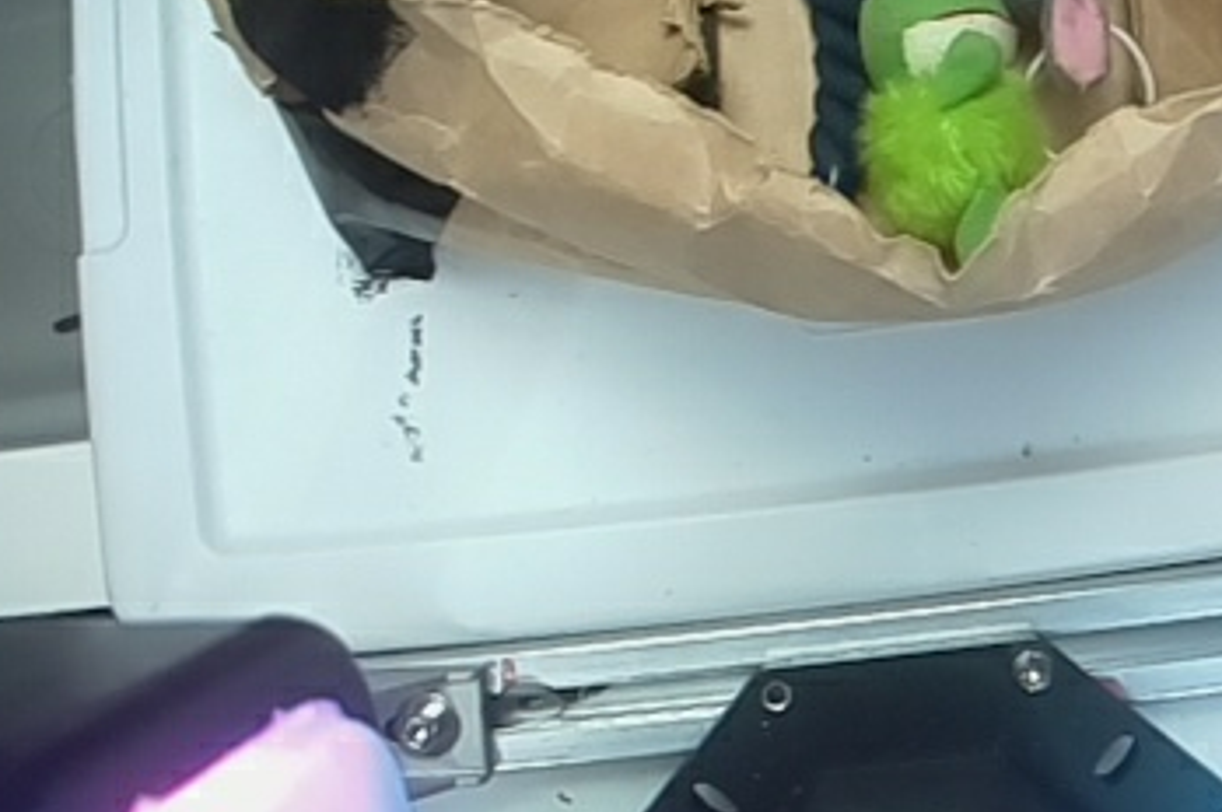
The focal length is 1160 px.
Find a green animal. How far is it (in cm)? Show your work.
Location: (950, 127)
Endpoints: (862, 117), (1037, 112)
Apparent size = √((1037 − 862)² + (117 − 112)²) = 175 px
Physical size ≈ 3.7 cm
Distance = focal length × physical size / apparent size = 1160 × 3.7 / 175 = 24.5 cm
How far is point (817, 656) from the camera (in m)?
0.275
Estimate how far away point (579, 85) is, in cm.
16.7
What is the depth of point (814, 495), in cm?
27.8
